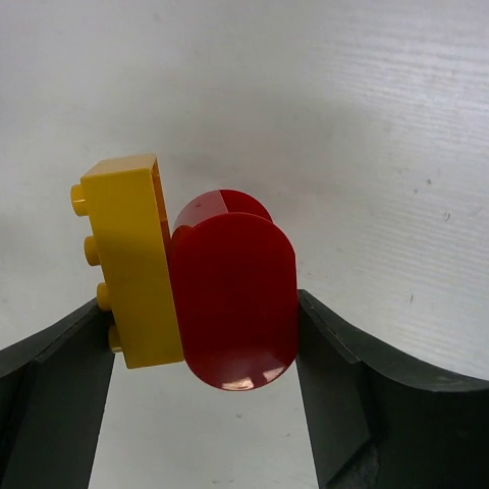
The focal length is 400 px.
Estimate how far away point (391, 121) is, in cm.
18.2
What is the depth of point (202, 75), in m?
0.20
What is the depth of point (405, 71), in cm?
17.5
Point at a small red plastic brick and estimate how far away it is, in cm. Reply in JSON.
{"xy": [232, 259], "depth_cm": 11.8}
